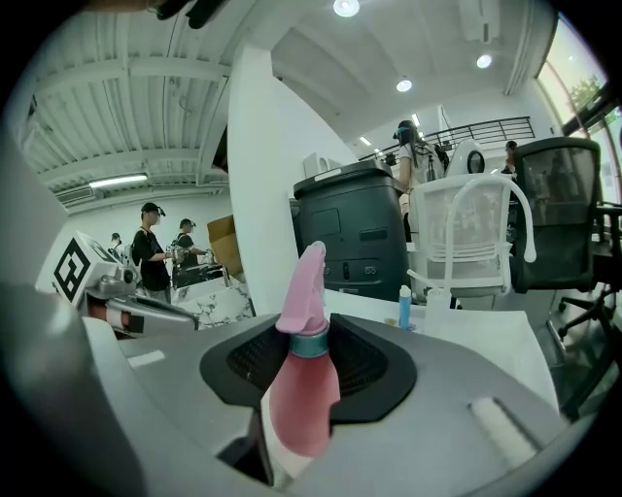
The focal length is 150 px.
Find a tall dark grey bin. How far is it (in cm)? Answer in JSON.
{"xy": [348, 206], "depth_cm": 64.9}
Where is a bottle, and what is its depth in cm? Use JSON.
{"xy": [404, 292], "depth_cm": 32.4}
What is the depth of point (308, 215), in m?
0.770
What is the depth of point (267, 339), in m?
0.071
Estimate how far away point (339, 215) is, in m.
0.674
